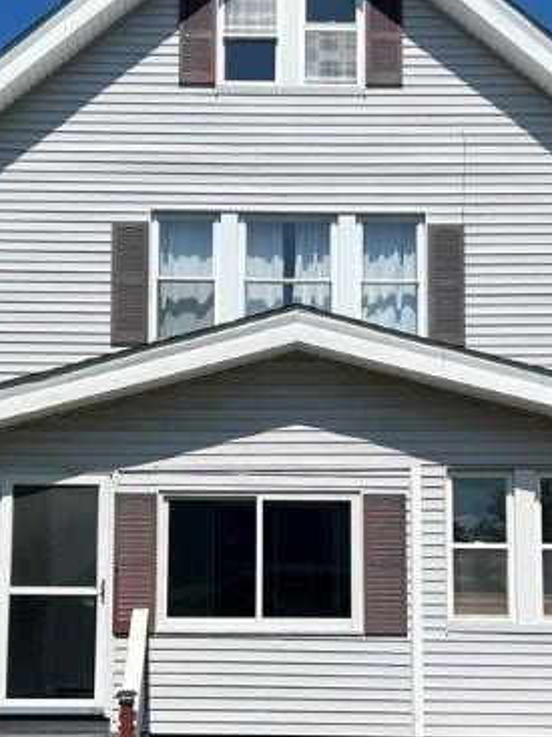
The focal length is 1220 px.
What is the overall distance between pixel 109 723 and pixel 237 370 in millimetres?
3425

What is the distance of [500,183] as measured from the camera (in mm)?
13857

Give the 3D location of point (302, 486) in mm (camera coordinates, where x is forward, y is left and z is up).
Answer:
(11235, -241, -1093)

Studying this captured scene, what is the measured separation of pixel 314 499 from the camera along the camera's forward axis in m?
11.3

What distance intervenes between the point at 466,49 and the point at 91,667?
8.02 metres

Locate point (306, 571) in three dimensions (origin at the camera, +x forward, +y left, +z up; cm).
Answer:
(1118, -28, -187)

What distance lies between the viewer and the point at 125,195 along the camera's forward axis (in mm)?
13653

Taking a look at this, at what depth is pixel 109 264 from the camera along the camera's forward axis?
1344cm

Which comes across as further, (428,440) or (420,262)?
(420,262)

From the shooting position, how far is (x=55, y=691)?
36.0 ft

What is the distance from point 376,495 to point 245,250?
3.73 m

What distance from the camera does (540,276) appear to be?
1358 cm

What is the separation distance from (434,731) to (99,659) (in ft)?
10.2

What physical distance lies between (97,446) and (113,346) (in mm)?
2097

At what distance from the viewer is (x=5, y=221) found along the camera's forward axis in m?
13.5

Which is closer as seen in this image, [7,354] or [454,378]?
[454,378]

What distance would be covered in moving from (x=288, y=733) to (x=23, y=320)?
5369mm

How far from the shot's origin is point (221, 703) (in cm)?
1081

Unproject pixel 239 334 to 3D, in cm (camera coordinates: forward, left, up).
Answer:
(1099, 32, 30)

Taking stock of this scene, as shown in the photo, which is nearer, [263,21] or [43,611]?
[43,611]

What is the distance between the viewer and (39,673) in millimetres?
11005
